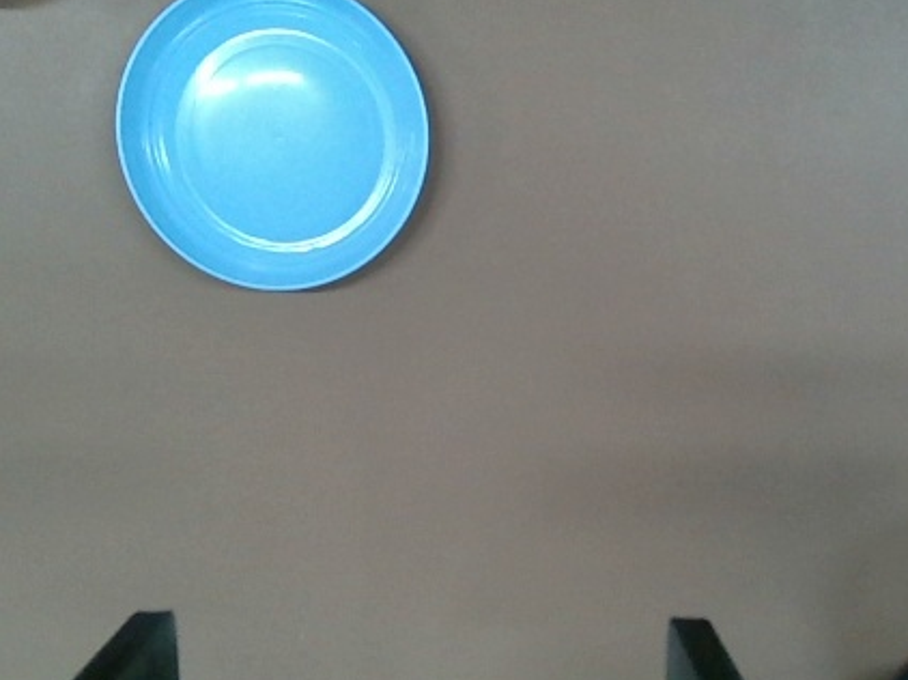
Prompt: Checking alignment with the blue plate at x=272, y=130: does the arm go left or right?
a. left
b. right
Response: a.

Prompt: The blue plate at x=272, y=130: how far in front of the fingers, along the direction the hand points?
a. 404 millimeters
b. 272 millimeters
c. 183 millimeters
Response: a.

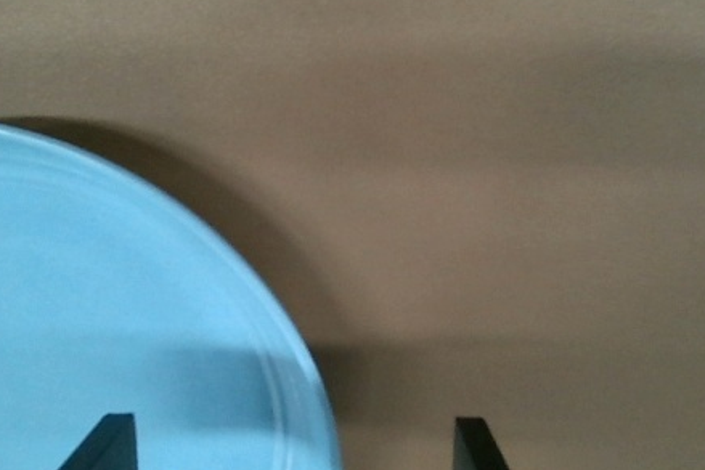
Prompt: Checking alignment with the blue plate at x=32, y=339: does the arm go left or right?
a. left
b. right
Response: a.

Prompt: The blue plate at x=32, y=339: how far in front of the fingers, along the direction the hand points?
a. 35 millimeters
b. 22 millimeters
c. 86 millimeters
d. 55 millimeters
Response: b.

